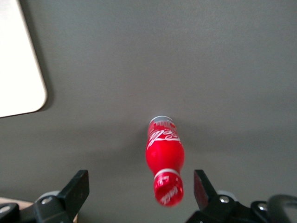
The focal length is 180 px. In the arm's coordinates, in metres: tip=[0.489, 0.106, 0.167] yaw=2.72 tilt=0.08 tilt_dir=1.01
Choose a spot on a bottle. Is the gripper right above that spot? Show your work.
Bottle: at (164, 156)
Going straight down, the gripper lands at: (146, 120)
Offset right in the picture ≈ 0.023 m
Offset up in the picture ≈ -0.001 m
Picture right, in the arm's axes = (cos(yaw), sin(yaw)) = (cos(2.72), sin(2.72)) = (-0.912, 0.409)
Picture up, in the arm's axes = (-sin(yaw), cos(yaw)) = (-0.409, -0.912)
Move = offset right * picture right + offset up * picture up = 0.023 * (-0.912, 0.409) + (-0.001) * (-0.409, -0.912) = (-0.021, 0.010) m
New position = tip + move = (0.489, 0.106) + (-0.021, 0.010) = (0.468, 0.116) m
Distance to move = sqrt((-0.021)^2 + 0.010^2) = 0.023 m
Lined up (within 0.02 m)? 0.023 >= 0.02, so no
